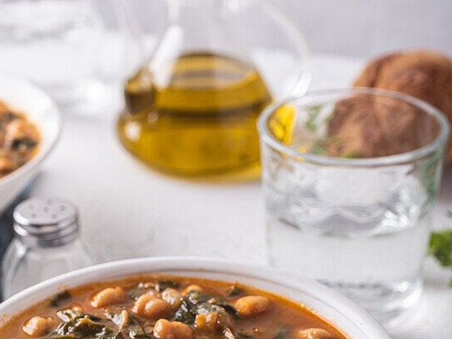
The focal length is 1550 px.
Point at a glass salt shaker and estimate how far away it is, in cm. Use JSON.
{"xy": [42, 243], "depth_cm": 71.7}
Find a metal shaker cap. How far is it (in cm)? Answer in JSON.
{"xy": [47, 221], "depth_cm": 70.9}
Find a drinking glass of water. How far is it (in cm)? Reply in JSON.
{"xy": [50, 11], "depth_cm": 92.7}
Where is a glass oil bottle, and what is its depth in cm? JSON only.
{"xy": [198, 53], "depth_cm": 83.5}
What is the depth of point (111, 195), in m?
0.846
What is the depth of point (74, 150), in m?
0.898
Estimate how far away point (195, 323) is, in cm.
62.6
